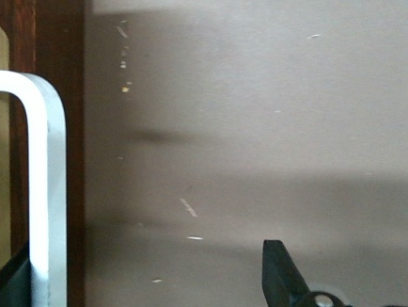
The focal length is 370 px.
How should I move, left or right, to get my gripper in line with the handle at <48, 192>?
It's left for the handle at <48, 192>.
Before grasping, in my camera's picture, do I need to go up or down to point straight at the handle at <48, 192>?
It has to go up to point at the handle at <48, 192>.
